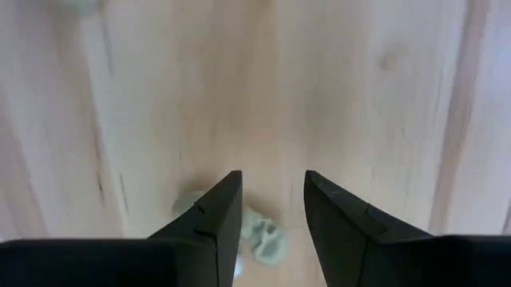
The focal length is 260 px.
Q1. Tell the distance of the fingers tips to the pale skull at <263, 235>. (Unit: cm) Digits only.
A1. 5.5

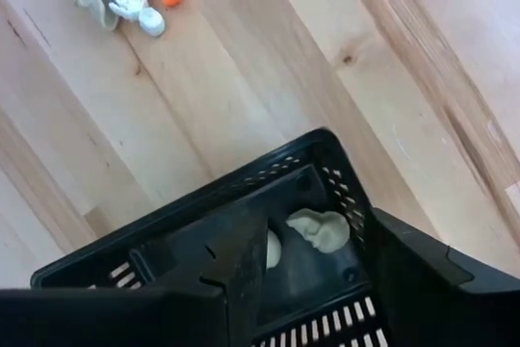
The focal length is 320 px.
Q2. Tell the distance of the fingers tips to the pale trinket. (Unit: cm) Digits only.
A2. 6.2

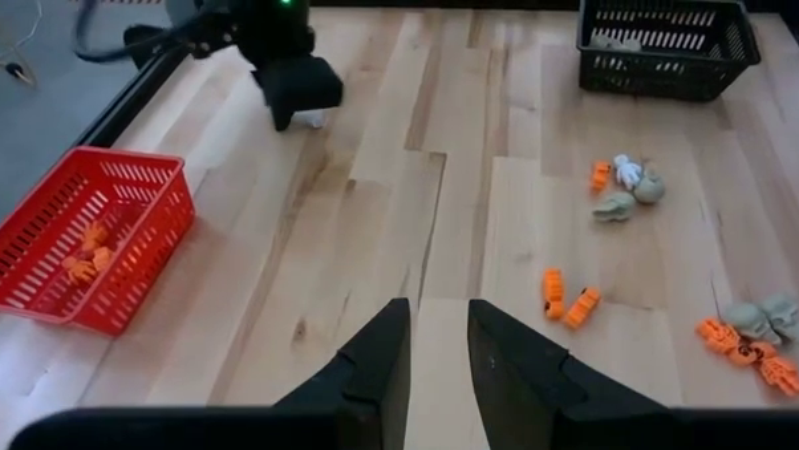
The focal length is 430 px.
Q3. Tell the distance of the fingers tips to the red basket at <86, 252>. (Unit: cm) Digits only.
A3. 36.9

